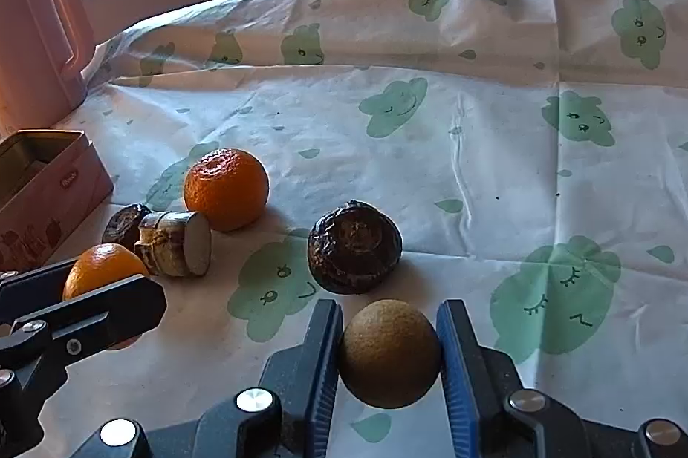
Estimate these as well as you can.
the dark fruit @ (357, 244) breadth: 4.0 centimeters
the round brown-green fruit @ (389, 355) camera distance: 10.0 centimeters
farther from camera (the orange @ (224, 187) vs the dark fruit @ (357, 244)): the orange
